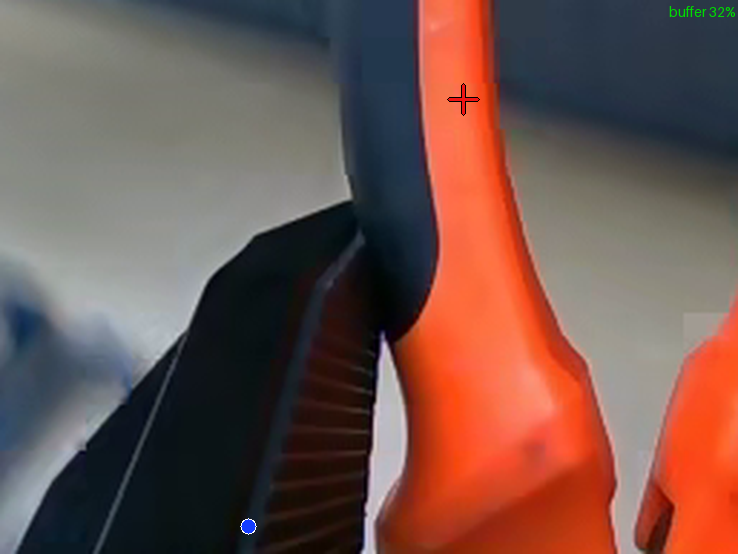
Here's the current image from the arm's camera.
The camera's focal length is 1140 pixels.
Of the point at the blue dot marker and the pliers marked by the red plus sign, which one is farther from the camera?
pliers marked by the red plus sign

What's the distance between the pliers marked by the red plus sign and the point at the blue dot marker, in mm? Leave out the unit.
36

